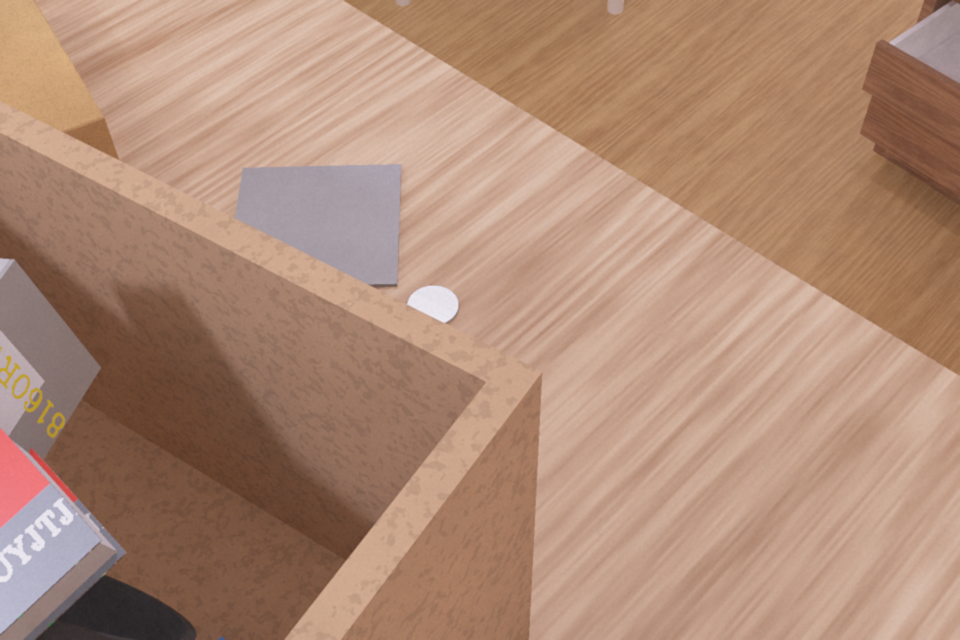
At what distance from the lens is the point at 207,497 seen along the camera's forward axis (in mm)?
464

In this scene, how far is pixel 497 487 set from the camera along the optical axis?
0.997 ft

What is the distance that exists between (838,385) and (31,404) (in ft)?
1.094

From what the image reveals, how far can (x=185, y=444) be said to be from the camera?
0.459m

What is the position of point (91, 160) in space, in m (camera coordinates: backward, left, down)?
(-0.346, 0.117, -0.048)

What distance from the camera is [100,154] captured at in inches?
13.70

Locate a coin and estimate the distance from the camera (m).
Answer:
(435, 302), 0.529 m

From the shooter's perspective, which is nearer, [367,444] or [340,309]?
[340,309]

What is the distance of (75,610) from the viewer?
389 millimetres

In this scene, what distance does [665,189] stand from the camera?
1.752 meters

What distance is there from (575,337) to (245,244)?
0.735 feet

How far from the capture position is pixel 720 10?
6.670 ft

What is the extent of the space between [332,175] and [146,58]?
0.493ft

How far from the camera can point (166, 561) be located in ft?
1.464

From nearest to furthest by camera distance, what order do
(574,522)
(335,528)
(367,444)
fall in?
(367,444) < (335,528) < (574,522)

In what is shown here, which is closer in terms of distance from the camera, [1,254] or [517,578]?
[517,578]

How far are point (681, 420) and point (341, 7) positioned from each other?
1.109 ft

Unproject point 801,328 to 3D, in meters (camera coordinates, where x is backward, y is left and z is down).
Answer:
(-0.519, -0.146, 0.004)
